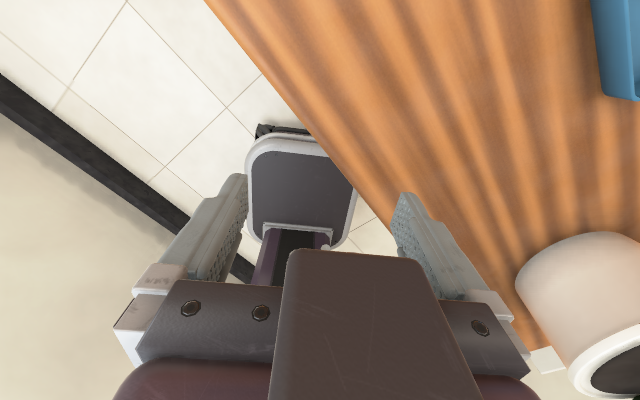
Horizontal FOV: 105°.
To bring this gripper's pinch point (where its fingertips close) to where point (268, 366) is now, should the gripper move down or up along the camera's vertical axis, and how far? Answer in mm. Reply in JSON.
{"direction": "down", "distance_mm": 36}

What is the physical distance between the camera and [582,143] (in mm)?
245

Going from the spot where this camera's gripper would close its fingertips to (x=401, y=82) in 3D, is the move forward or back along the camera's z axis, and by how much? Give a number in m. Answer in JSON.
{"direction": "forward", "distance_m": 0.056}

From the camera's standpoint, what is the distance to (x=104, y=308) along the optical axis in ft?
2.763

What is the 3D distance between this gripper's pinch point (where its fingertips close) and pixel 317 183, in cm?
67.5

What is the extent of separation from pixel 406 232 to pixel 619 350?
28.2 cm

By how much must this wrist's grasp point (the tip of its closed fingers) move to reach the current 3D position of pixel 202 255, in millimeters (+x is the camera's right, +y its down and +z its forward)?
(-46, 20, -68)

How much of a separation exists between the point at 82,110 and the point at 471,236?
132.3cm

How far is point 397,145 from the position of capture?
0.805 ft

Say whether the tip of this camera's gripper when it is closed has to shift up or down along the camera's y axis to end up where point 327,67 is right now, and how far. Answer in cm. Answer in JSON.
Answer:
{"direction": "up", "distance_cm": 11.3}

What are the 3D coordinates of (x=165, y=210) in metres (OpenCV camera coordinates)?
(-0.704, 0.048, 1.116)

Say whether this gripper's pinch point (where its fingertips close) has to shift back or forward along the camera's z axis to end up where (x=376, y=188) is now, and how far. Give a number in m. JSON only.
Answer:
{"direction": "forward", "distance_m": 0.114}

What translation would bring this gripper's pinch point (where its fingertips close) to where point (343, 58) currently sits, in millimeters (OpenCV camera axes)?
(17, -119, 46)

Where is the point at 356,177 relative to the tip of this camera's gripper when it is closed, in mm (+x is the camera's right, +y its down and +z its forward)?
(37, -25, 107)

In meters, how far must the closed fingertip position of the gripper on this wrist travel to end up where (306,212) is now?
0.741

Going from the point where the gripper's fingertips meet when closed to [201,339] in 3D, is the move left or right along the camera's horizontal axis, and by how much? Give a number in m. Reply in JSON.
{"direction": "left", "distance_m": 0.030}

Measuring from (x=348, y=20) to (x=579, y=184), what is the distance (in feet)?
0.992

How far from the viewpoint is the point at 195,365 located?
53 mm

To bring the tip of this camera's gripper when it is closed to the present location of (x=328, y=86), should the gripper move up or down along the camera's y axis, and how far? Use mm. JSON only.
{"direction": "up", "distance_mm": 101}

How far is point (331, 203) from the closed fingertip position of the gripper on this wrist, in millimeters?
718
